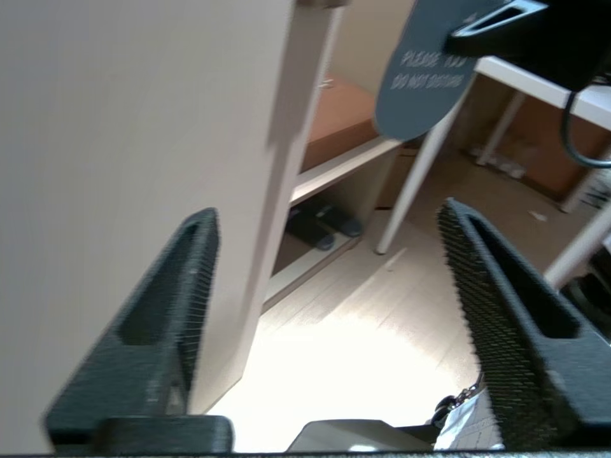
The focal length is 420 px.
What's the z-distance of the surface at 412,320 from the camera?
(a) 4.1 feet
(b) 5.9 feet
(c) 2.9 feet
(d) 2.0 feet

a

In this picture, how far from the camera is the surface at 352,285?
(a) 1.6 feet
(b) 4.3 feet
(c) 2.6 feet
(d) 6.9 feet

b

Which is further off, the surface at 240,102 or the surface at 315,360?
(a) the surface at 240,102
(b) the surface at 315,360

b

